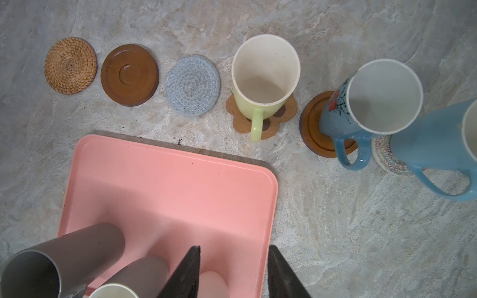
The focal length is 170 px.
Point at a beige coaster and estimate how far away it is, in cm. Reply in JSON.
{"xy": [70, 61], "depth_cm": 33.2}
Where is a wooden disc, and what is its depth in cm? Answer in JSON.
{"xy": [130, 71], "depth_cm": 32.2}
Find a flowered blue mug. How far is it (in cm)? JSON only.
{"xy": [375, 104], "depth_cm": 23.7}
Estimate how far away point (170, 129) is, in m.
0.319
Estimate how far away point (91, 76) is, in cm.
32.8
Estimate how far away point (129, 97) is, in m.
0.317
